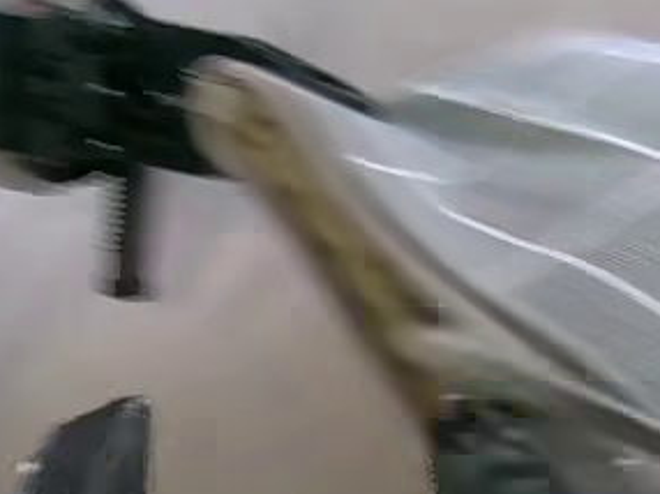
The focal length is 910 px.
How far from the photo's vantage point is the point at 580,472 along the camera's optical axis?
3.13 inches

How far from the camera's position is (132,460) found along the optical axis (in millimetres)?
82

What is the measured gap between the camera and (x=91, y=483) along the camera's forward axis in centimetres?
7.4

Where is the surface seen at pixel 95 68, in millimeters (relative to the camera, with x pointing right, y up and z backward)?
(-59, 45, -228)

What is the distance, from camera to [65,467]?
78 mm

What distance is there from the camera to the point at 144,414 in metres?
0.09

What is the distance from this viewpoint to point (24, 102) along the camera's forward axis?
0.22m

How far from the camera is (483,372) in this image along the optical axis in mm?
102

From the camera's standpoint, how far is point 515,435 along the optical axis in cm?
8.6

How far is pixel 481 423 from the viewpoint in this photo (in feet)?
0.29
